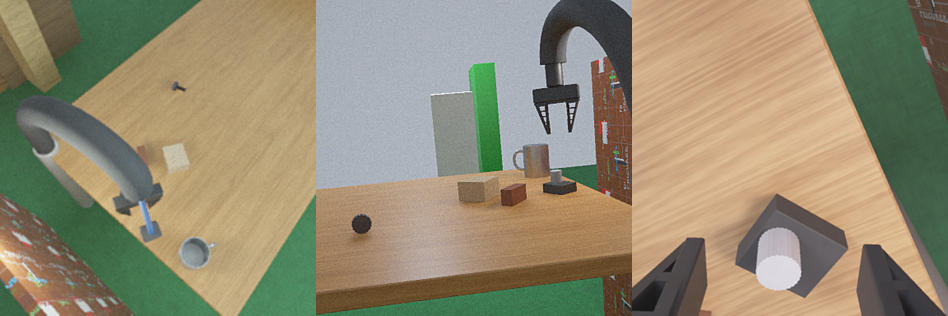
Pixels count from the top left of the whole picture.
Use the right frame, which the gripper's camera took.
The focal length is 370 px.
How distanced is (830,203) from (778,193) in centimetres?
4.1

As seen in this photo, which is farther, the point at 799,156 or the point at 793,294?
the point at 793,294

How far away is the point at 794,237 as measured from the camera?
26.2 cm

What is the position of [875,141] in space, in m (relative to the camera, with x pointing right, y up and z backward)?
(0.221, 0.043, -0.959)

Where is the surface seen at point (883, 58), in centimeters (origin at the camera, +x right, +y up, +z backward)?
(21.9, 23.3, -87.1)

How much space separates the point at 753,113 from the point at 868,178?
9.6cm

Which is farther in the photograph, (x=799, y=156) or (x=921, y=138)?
(x=921, y=138)

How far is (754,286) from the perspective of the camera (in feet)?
1.04

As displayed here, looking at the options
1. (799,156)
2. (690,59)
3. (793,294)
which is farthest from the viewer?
(793,294)

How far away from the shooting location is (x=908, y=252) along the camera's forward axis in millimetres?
304

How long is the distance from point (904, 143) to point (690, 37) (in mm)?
814

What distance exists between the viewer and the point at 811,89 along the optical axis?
24.6 centimetres

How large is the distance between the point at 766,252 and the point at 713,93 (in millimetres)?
109

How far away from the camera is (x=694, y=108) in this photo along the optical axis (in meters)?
0.25

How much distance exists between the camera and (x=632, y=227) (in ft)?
0.95

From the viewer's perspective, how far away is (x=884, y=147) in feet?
3.17

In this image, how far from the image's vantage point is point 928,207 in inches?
41.15
